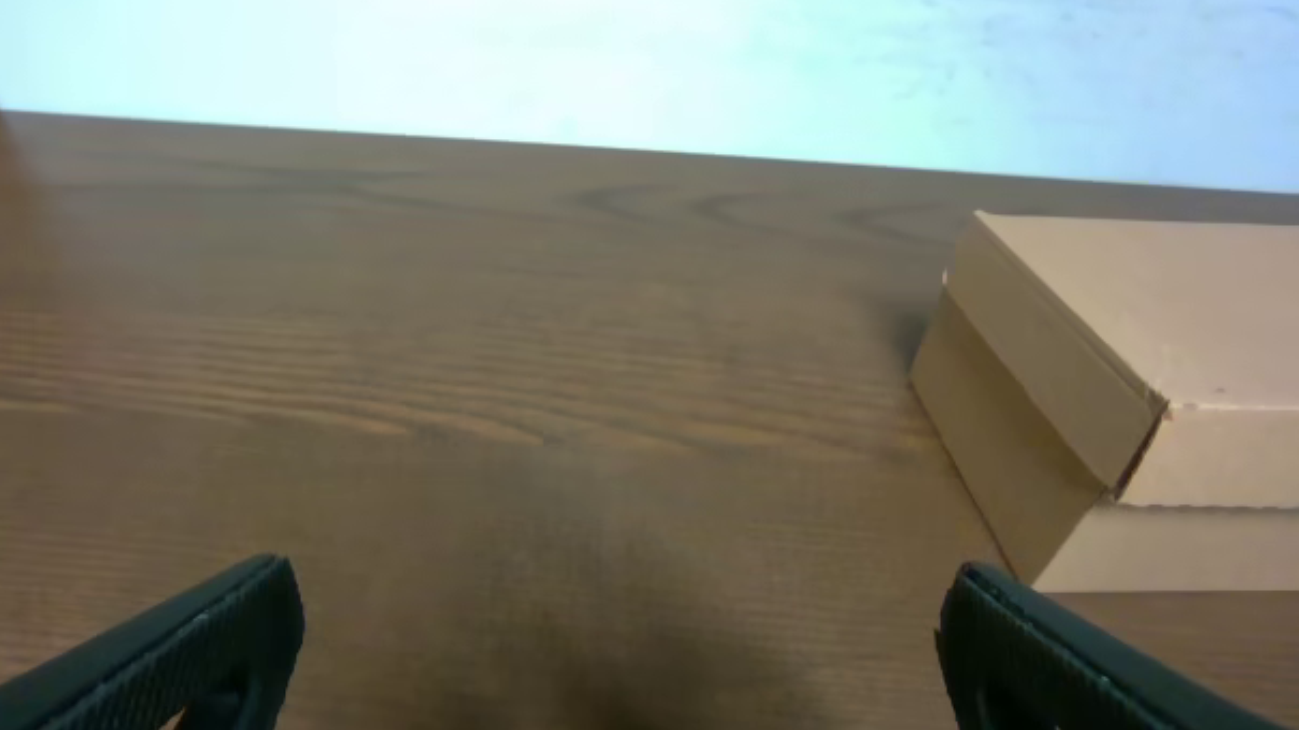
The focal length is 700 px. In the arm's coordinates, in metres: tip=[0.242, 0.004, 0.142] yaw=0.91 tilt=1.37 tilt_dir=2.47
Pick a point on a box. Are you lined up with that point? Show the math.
Box: at (1106, 370)
Spot straight below the gripper: below the picture
Offset right in the picture ~ 0.165 m
Offset up in the picture ~ 0.123 m
Picture right, in the arm's axes = (cos(yaw), sin(yaw)) = (cos(0.91), sin(0.91)) = (0.614, 0.790)
Picture up, in the arm's axes = (-sin(yaw), cos(yaw)) = (-0.790, 0.614)
Move = offset right * picture right + offset up * picture up = 0.165 * (0.614, 0.790) + 0.123 * (-0.790, 0.614) = (0.004, 0.206) m
Target = tip + move = (0.242, 0.004) + (0.004, 0.206) = (0.246, 0.210) m
Length of the move = sqrt(0.004**2 + 0.206**2) = 0.206 m
Lined up (within 0.02 m)? 0.206 >= 0.02, so no
